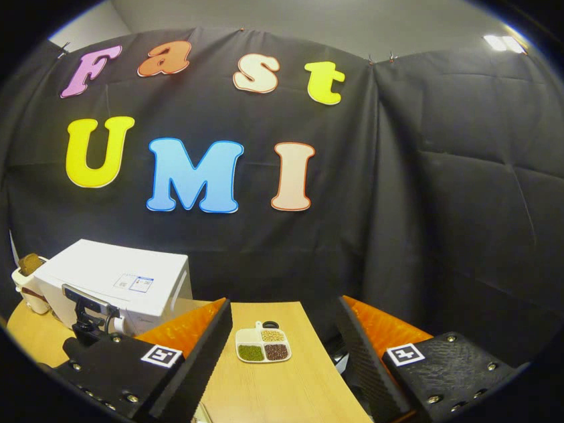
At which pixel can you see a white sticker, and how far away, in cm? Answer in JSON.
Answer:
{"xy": [137, 286], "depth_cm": 36.2}

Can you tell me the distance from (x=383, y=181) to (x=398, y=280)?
1.469 ft

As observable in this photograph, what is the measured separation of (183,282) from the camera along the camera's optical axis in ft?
1.586

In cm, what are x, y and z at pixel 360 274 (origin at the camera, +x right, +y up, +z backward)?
(34.3, -31.1, -85.6)

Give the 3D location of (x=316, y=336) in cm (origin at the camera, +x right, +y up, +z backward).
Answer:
(10.1, -42.4, -53.0)

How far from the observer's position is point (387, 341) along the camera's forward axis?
78mm

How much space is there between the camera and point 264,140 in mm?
725

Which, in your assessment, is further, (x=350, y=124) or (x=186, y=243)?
(x=350, y=124)

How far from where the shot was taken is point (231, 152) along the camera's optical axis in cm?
69.6

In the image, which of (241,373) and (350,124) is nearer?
(241,373)

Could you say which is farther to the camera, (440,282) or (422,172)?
(422,172)

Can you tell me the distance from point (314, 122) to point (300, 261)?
62.7cm

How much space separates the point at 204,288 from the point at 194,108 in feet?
2.460

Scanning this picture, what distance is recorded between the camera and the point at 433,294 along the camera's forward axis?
56.1cm

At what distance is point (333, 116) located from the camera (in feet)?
2.635

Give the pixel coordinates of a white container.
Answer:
(27, 288)

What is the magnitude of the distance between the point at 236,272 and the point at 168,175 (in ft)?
1.509

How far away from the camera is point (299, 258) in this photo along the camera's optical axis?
2.676 feet

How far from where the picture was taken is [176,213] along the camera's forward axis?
0.667 m
